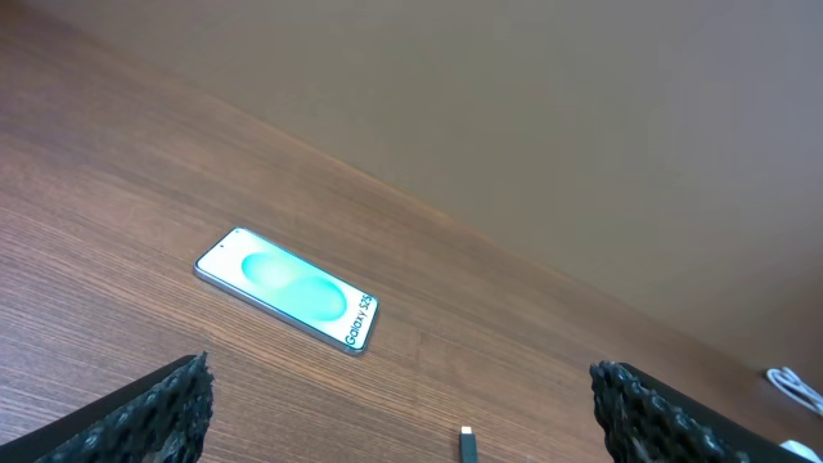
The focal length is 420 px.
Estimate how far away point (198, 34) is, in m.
0.54
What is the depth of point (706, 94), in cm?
54.3
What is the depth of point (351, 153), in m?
0.61
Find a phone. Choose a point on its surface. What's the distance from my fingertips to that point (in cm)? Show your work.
Where the fingertips would meet: pixel (408, 380), depth: about 9.5 cm
Phone: pixel (247, 265), depth: about 34.2 cm
Ahead = object depth - fingertip depth = 34.2 - 9.5 = 24.7 cm
Right of the fingertips: about -13.5 cm
Down from the fingertips: about -0.7 cm
Distance = sqrt(ahead^2 + right^2 + down^2) = sqrt(24.7^2 + (-13.5)^2 + (-0.7)^2) = 28.2 cm
